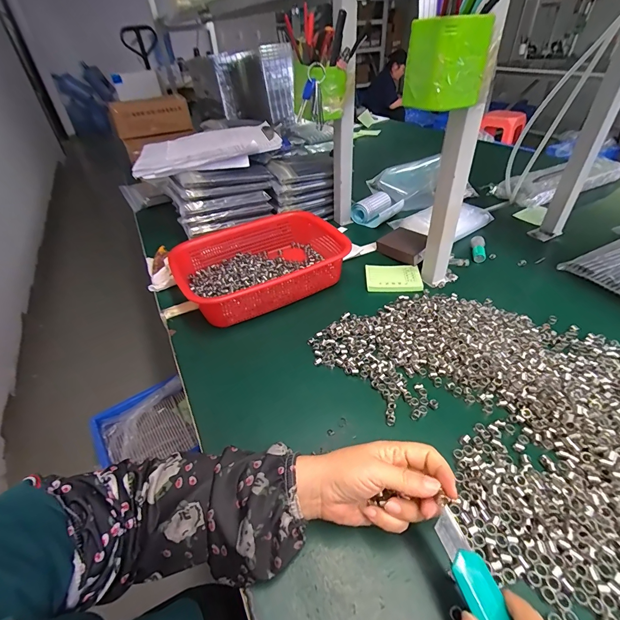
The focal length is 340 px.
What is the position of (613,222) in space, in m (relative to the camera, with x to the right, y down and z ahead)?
(0.678, -0.197, 0.757)

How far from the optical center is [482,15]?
1.138ft

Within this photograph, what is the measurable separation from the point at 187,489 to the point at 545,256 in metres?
0.742

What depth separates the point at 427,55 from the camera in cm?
37.6

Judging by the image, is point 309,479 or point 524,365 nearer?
point 309,479

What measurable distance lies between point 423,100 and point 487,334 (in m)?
0.313

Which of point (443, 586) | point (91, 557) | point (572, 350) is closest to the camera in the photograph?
point (91, 557)

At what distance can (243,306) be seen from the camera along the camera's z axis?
0.522 metres

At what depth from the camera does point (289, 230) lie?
70.4cm

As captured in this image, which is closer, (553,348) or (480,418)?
(480,418)

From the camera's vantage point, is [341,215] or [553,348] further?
[341,215]

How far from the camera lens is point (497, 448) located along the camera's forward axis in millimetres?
363

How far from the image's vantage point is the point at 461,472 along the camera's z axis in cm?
34.5

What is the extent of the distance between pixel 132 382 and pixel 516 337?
2.004 metres

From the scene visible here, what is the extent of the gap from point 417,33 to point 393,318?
35.4cm

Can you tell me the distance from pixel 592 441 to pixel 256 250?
59.0 cm

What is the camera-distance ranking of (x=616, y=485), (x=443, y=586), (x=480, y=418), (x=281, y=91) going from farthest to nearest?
(x=281, y=91) → (x=480, y=418) → (x=616, y=485) → (x=443, y=586)

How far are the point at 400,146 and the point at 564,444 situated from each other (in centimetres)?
158.8

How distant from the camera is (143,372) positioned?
1944mm

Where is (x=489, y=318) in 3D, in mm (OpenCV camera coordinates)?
(269, 12, 507)

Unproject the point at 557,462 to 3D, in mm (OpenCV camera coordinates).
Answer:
(255, 157, 349)

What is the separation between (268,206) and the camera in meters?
0.751

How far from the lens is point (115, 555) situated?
268mm
